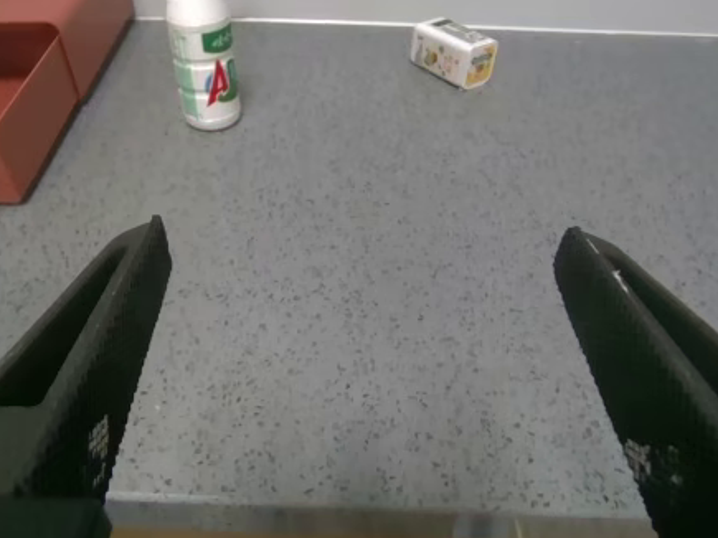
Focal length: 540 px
Figure out whether the spot at (522, 469) or the spot at (378, 0) is nearer the camera.
Answer: spot at (522, 469)
Between the spot at (288, 421) and the spot at (378, 0), what's the distance (centimeters)? Number only.
Answer: 52.4
What depth does the camera see the spot at (675, 471) at (centimeters)? Number only.
Answer: 8.0
Less than 100 centimeters from the camera: is that where the spot at (565, 45) is? Reply YES or NO.
Answer: YES.
the spot at (288, 421) vs the spot at (80, 25), which is further away
Answer: spot at (80, 25)
What distance separates the spot at (400, 187) from the camera (centimeters)? Number only.
Answer: 41.4
How far do you reckon the spot at (400, 187) is from the spot at (522, 469) (centimeters)? Number only.
Answer: 22.4
